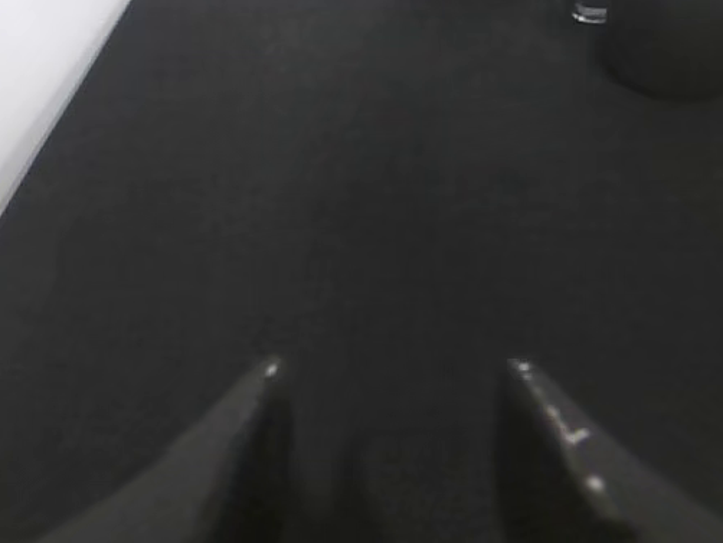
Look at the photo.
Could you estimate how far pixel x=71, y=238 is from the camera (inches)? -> 14.9 inches.
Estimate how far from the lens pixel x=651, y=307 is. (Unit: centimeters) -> 33.0 centimeters.
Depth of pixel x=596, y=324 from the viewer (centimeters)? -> 32.5 centimeters.
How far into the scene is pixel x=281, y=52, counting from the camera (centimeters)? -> 47.4 centimeters.
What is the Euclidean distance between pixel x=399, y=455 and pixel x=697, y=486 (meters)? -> 0.115 meters.
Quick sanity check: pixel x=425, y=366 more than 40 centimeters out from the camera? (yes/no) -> No.
